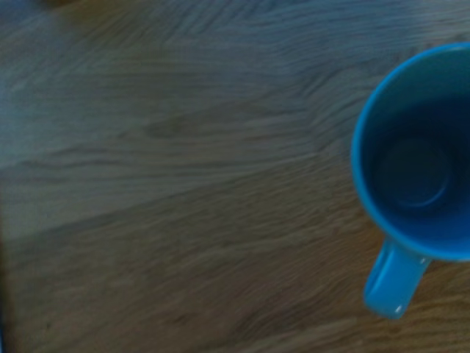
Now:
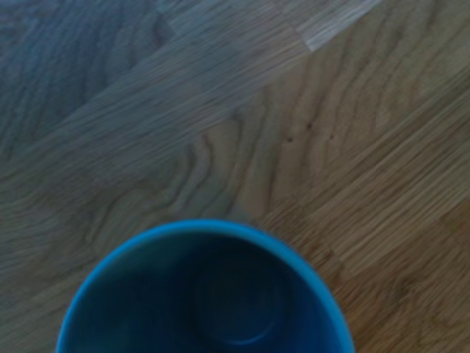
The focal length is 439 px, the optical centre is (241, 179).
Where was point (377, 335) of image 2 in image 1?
out of view
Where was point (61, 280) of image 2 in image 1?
[273, 115]
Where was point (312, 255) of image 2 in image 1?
out of view
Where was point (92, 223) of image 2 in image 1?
[314, 81]
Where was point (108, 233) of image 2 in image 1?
[323, 93]
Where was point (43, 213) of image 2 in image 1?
[278, 61]
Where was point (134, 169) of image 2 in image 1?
[364, 51]
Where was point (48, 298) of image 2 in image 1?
[258, 125]
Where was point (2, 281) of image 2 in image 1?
[227, 100]
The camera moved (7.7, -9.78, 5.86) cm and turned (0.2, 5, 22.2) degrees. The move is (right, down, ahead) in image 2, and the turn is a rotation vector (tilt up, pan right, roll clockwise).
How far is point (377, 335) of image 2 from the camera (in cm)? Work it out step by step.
In image 1: out of view, so can't triangulate
Depth ≈ 22.3 cm
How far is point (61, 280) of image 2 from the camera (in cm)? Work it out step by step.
In image 1: (273, 115)
Lens distortion: small
Without the rotation = (273, 115) rotated by (-0.2, -5, -22.2) degrees = (209, 117)
Shift in y = 117 − 280 = -163 px
Pixels from centre = 117 − 179 = -62 px
Depth = (focal length × move down − pixels from centre × move ahead) / shift = (439 × (-9.78) − (-62) × 5.86) / (-163) = (-4293.42 − (-363.32)) / (-163) = -3930.1 / (-163) = 24.1 cm
